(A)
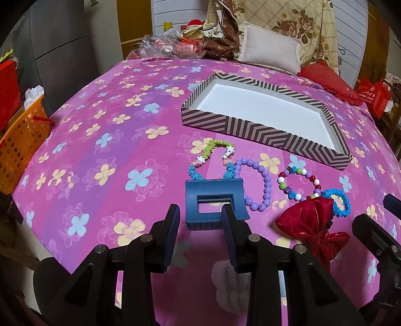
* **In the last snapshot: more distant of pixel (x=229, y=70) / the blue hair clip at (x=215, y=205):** Pixel (x=229, y=70).
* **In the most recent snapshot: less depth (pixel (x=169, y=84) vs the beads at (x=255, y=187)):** The beads at (x=255, y=187).
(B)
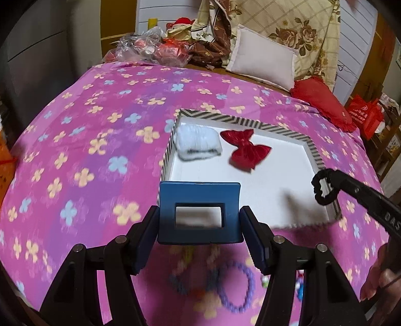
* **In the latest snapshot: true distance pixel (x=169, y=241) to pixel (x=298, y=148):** 38 centimeters.
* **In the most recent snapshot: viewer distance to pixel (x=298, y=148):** 35 centimeters.
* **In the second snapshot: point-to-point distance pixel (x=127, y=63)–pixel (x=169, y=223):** 74 centimeters.
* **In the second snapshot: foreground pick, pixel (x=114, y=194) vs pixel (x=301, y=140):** Pixel (x=114, y=194).
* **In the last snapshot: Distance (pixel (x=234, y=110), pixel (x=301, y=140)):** 19 centimeters.
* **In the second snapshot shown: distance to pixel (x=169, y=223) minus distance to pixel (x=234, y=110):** -27 centimeters.
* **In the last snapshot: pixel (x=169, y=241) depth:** 10 centimeters.
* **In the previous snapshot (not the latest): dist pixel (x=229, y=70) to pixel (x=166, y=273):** 64 centimeters.
